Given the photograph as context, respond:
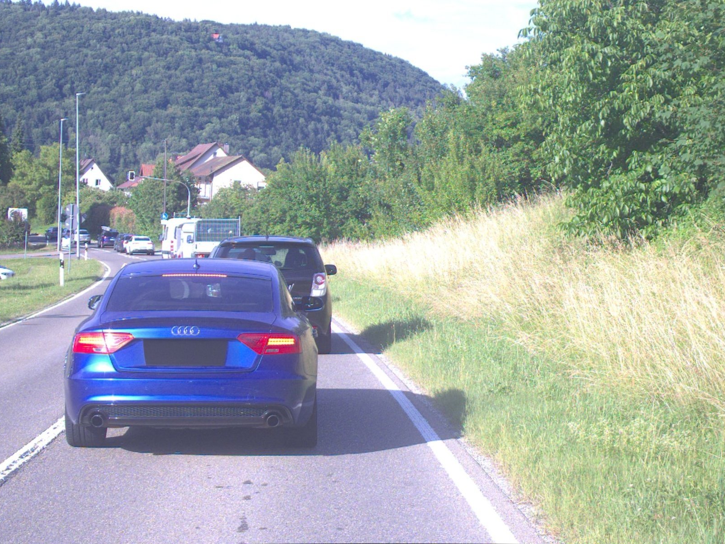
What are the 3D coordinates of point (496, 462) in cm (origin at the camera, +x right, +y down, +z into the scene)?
(96, 136, 1115)

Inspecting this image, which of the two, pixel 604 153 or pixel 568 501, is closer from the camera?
pixel 568 501

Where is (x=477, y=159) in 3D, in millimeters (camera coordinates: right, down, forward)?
(3804, -3690, 51395)

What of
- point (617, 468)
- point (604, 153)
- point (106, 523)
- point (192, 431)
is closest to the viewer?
point (106, 523)

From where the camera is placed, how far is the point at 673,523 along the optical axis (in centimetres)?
778

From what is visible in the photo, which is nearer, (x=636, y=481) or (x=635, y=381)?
(x=636, y=481)

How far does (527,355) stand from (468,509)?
28.1ft

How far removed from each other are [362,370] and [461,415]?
4.71m

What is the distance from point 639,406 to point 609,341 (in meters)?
3.25

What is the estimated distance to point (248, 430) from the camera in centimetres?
1041

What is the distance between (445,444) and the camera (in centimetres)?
1188

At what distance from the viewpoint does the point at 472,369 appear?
1627 cm

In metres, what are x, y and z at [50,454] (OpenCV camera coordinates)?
(-2.25, 1.30, 11.23)

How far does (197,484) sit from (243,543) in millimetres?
2033

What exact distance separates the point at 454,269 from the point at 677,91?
17.6ft

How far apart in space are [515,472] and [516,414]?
7.66 ft

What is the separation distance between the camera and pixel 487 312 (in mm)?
23997

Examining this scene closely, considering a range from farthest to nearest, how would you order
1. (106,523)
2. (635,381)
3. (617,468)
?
1. (635,381)
2. (617,468)
3. (106,523)

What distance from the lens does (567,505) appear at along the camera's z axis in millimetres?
8633

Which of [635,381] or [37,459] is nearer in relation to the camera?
[37,459]

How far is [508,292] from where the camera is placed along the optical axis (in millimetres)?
23895

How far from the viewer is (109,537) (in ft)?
26.5

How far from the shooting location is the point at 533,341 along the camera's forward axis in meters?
19.0
